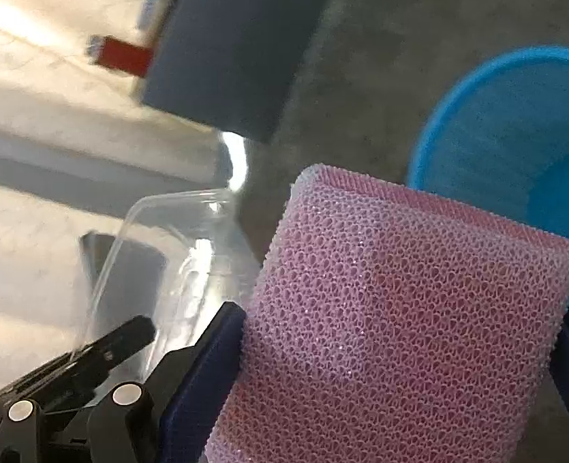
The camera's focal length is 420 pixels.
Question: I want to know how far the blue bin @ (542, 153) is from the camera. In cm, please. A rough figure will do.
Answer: 40cm

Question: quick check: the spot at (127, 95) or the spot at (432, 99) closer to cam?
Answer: the spot at (432, 99)

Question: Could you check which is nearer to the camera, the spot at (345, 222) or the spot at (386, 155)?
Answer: the spot at (345, 222)

